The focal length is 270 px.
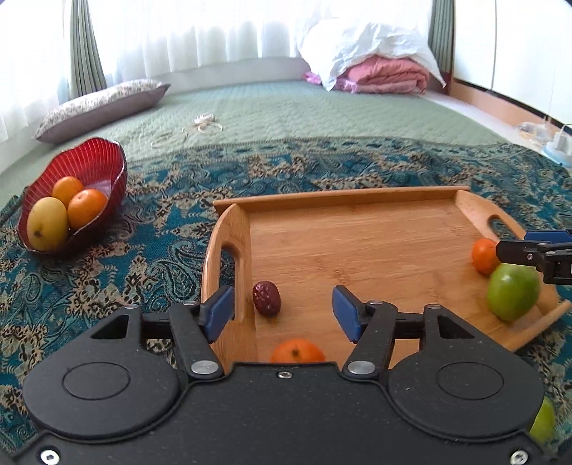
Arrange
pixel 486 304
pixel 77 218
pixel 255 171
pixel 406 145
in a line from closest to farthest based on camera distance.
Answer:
1. pixel 486 304
2. pixel 77 218
3. pixel 255 171
4. pixel 406 145

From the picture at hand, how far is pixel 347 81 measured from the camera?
1.11 meters

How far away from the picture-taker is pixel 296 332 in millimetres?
198

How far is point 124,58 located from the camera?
3.727 feet

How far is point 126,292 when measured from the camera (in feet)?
0.76

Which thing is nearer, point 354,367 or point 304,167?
point 354,367

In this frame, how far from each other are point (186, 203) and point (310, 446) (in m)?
0.36

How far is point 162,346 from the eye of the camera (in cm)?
18.3

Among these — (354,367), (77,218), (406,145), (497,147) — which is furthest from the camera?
(497,147)

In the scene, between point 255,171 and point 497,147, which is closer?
point 255,171

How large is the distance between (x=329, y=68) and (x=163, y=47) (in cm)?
95.0

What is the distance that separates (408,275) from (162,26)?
1660 mm

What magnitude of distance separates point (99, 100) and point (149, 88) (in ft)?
0.80

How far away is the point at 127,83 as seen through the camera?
945 mm

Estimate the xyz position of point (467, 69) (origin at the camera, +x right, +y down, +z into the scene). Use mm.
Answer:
(1094, -934, 1109)

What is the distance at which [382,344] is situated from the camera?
0.07m

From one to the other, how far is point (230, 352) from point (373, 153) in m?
0.45

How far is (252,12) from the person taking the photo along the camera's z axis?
44.53 inches

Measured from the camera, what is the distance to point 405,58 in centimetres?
106.5

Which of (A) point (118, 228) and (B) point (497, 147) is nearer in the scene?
(A) point (118, 228)

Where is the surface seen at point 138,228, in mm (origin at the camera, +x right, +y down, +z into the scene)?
(-192, 3, 314)

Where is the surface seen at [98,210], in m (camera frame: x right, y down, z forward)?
(-0.250, -0.021, 0.295)

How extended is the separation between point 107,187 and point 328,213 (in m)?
0.34
